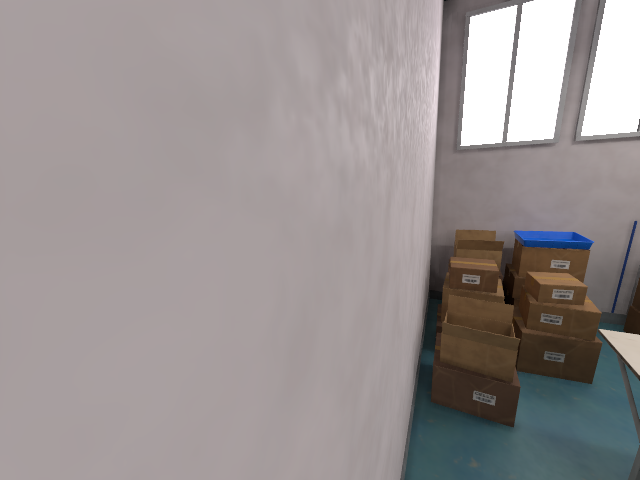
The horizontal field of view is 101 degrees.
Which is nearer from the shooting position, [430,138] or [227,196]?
[227,196]

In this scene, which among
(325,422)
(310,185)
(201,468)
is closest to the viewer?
(201,468)

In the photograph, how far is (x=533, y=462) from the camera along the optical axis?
1586 millimetres

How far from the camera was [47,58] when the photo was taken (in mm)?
99

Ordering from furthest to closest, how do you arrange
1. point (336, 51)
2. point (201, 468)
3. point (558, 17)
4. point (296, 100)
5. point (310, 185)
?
point (558, 17) > point (336, 51) > point (310, 185) > point (296, 100) > point (201, 468)

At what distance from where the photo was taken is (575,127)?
251.7 centimetres

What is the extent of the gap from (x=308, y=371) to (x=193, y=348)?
0.619ft

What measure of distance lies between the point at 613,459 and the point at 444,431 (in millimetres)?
924

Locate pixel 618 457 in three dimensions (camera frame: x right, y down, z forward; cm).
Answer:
(177.8, 129.6, 158.3)

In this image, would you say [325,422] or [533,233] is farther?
[533,233]

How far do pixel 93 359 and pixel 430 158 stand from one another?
2.45m

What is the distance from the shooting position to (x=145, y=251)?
0.445 feet

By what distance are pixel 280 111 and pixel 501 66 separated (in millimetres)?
3395

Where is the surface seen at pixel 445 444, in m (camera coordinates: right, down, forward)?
(0.811, 1.321, 1.717)

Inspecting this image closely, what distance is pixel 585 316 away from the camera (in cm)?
199.3

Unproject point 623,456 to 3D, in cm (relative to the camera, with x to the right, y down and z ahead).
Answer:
(181.2, 129.2, 158.7)

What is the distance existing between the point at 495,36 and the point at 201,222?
357.9 centimetres

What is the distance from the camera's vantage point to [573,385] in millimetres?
2088

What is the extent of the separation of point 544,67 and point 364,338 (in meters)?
3.33

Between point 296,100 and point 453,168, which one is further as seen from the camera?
point 453,168

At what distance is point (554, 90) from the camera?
2504 mm

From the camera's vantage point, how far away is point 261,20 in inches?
8.11

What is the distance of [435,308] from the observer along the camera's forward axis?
328.9 cm
